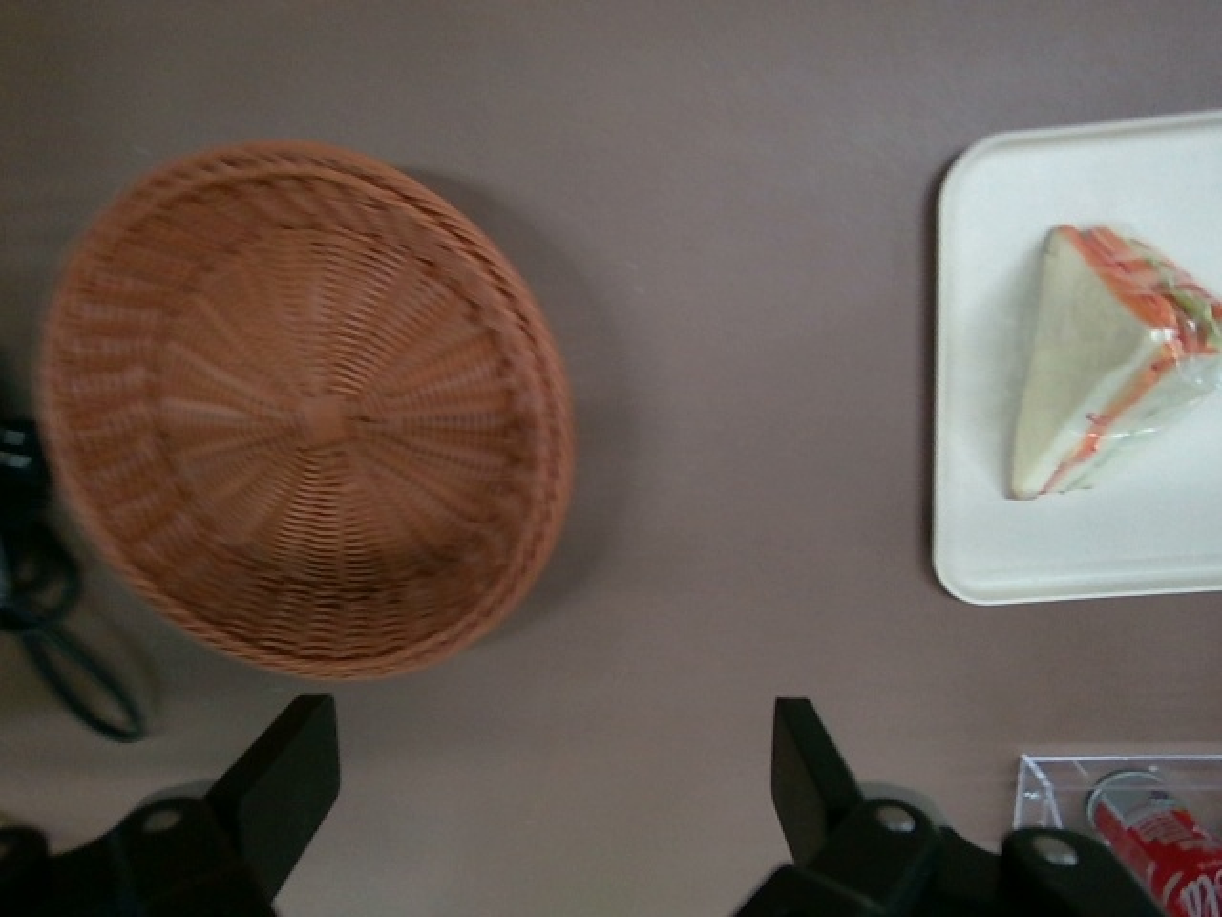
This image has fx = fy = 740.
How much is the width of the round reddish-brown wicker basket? 29.3 centimeters
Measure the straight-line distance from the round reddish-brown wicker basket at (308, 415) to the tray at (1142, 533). 50.1 centimeters
